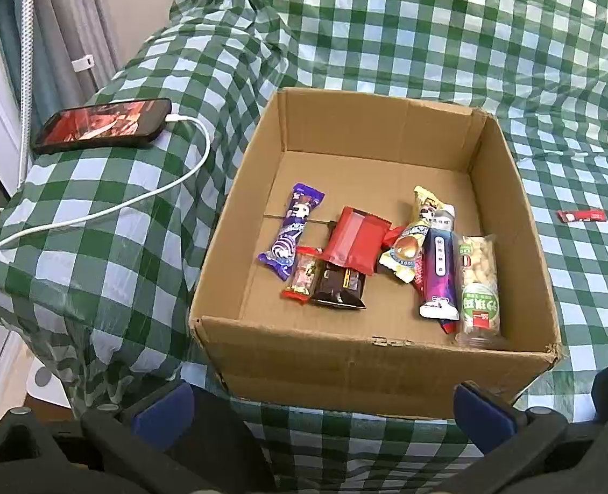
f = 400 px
the spot at pixel [358, 452] distance to camera	363 mm
the spot at pixel [489, 147] vs the spot at pixel [593, 131] closest	the spot at pixel [489, 147]
the spot at pixel [127, 205]-the spot at pixel [583, 146] closer to camera	the spot at pixel [127, 205]
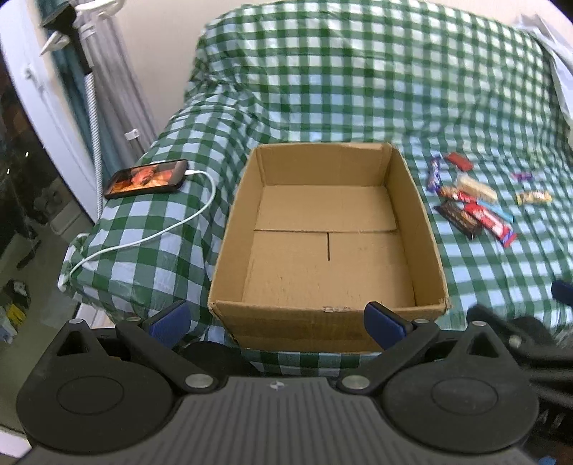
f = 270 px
the spot at pixel [237, 77] distance to camera	641 mm
the spot at pixel [226, 174] vs the spot at pixel [322, 295] closest	the spot at pixel [322, 295]
the spot at pixel [325, 239]-the spot at pixel [226, 50] closer to camera	the spot at pixel [325, 239]
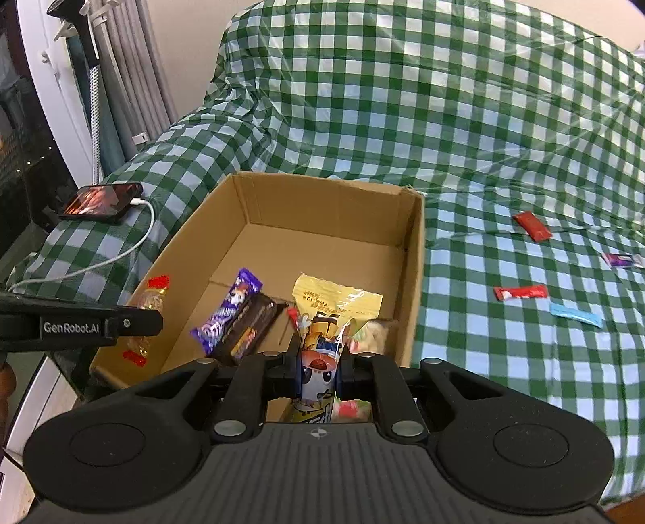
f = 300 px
the spot at pixel [296, 179] distance to camera	398 mm
the spot at pixel [460, 146] vs the spot at pixel [324, 218] closest	the spot at pixel [324, 218]
the spot at pixel [271, 380]-the spot at pixel [280, 433] closer to camera	the spot at pixel [280, 433]
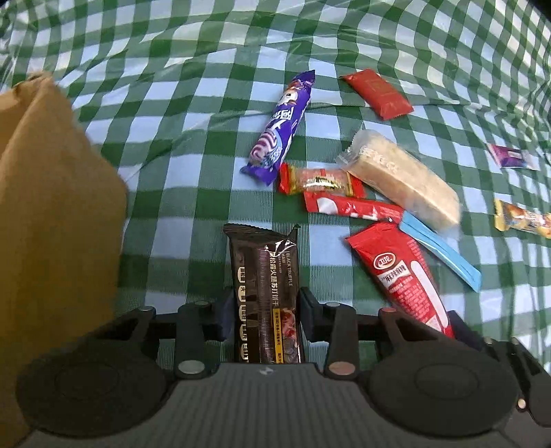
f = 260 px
the spot at pixel [349, 223] distance to camera	187 mm
the spot at pixel [382, 77] vs the spot at pixel [441, 200] closest	the spot at pixel [441, 200]
the spot at pixel [136, 193]-the spot at pixel [75, 136] closer to camera	the spot at pixel [75, 136]
